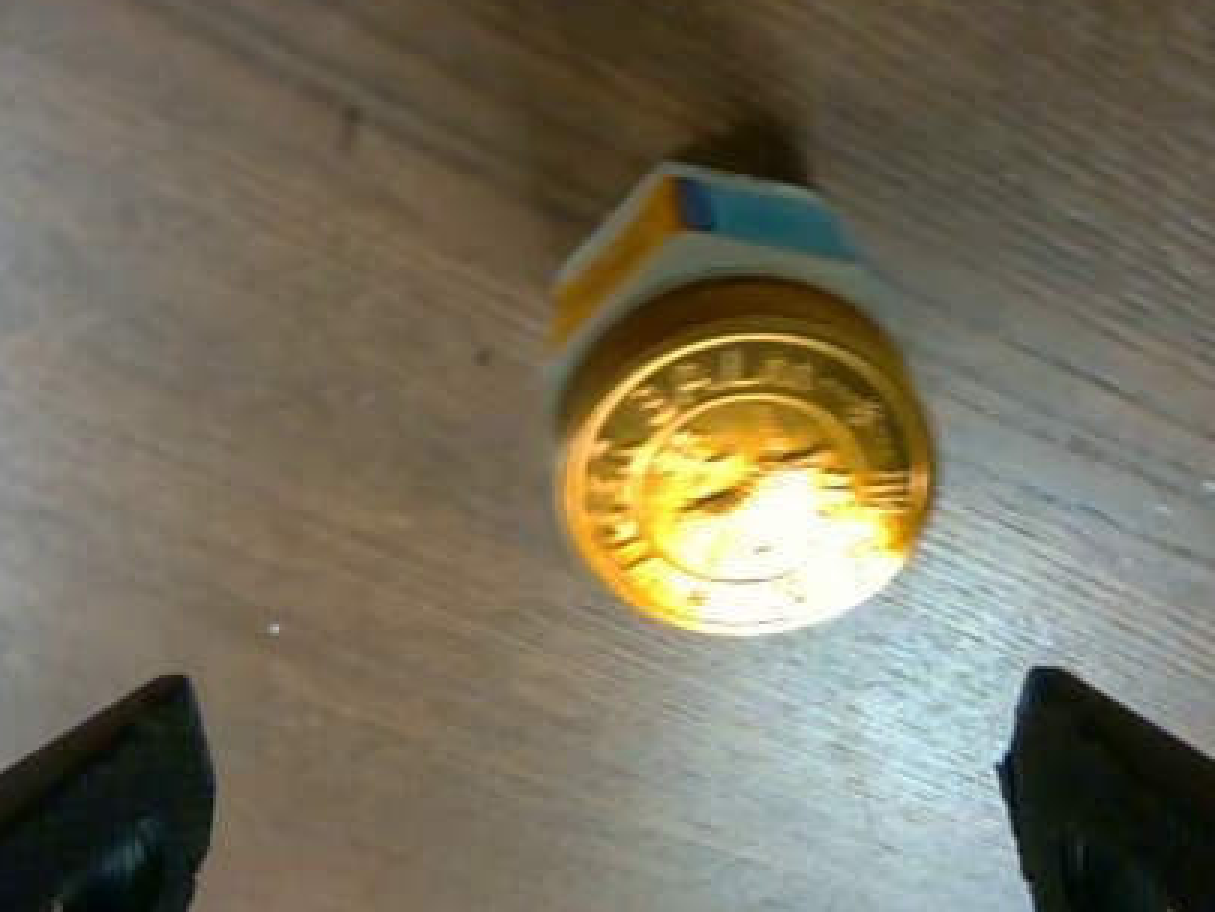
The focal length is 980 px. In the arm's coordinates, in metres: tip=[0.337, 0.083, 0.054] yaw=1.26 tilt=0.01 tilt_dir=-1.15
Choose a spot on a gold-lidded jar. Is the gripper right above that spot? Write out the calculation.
Gold-lidded jar: pixel (745, 451)
Where the gripper would land: (618, 413)
Gap right in the image: about 0.012 m
Gap up in the image: about 0.026 m, after correcting for the viewing angle (in raw pixels, the point is below the landing spot)
Image right, in the arm's axes = (cos(yaw), sin(yaw)) = (cos(1.26), sin(1.26)) = (0.306, 0.952)
Image up, in the arm's axes = (-sin(yaw), cos(yaw)) = (-0.952, 0.306)
Move = gap right * image right + gap up * image up = 0.012 * (0.306, 0.952) + 0.026 * (-0.952, 0.306) = (-0.021, 0.019) m
Goal = tip + move = (0.337, 0.083) + (-0.021, 0.019) = (0.316, 0.102) m
Distance to move = sqrt((-0.021)^2 + 0.019^2) = 0.028 m
Lined up (within 0.02 m)? 0.028 >= 0.02, so no
